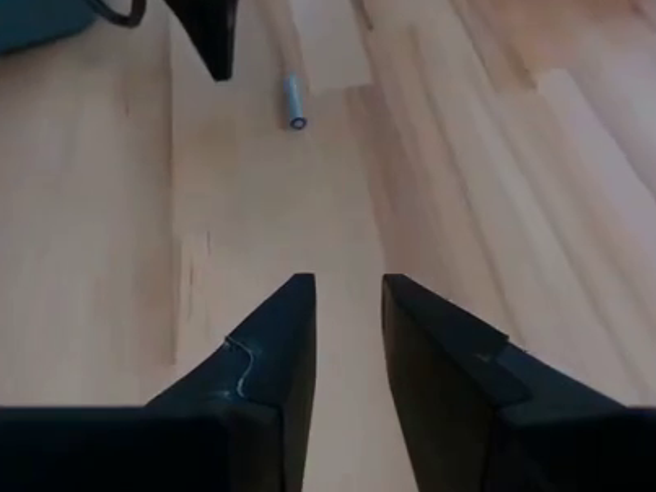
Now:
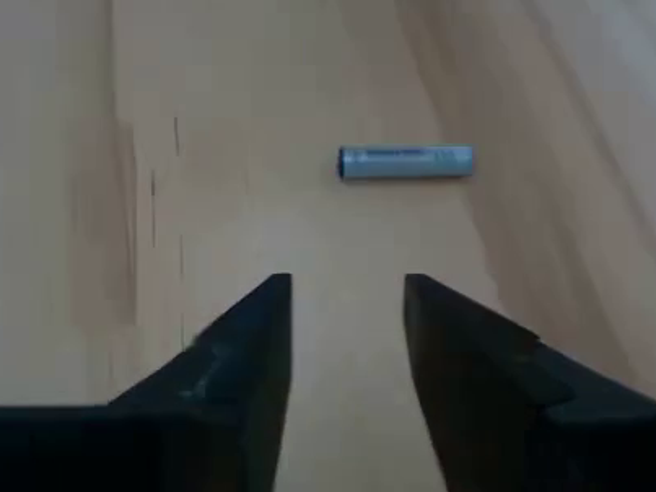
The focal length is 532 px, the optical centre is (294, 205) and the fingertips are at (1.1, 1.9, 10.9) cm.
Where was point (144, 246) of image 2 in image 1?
[183, 317]
